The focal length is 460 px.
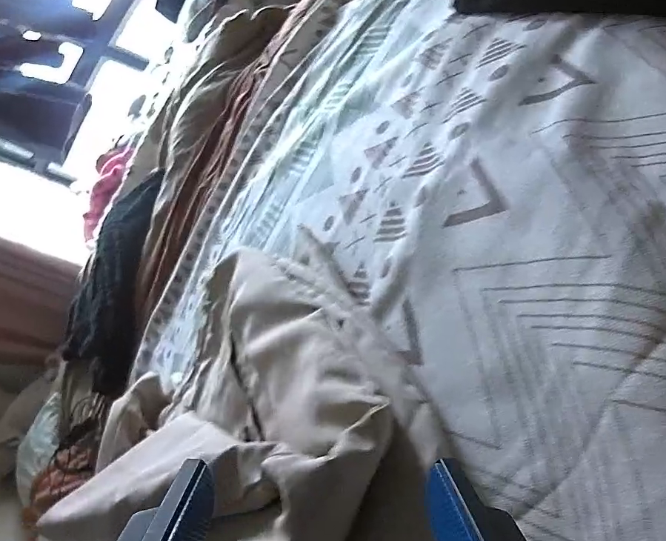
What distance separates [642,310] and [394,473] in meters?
0.108

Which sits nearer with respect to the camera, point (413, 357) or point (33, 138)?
point (413, 357)

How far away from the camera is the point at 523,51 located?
0.226m

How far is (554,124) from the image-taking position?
18.5cm

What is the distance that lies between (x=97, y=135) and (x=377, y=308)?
2409 millimetres

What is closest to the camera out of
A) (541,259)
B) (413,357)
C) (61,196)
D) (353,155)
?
(541,259)

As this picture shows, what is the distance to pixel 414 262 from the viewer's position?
233 mm

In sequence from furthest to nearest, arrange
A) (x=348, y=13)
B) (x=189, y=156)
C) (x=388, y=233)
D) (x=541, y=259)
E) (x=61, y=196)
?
1. (x=61, y=196)
2. (x=189, y=156)
3. (x=348, y=13)
4. (x=388, y=233)
5. (x=541, y=259)

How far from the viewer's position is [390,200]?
11.12 inches

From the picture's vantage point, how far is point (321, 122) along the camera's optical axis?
481 mm

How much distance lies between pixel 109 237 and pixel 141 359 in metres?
0.402

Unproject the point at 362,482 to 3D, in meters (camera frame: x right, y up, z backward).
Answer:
(0.011, -0.075, -0.151)

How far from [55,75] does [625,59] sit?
226.5 cm

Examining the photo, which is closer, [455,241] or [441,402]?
[441,402]

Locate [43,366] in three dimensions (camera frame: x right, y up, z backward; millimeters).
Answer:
(-1215, -354, -1611)

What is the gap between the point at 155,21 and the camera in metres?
2.075

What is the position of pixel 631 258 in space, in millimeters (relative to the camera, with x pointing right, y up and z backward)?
(101, 9, -132)

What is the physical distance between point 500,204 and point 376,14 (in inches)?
16.35

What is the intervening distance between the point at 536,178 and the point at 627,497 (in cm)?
13.3

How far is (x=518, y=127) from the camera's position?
0.206 meters

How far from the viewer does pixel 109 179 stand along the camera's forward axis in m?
1.632

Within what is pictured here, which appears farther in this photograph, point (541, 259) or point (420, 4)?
point (420, 4)

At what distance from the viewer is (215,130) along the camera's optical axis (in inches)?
36.86
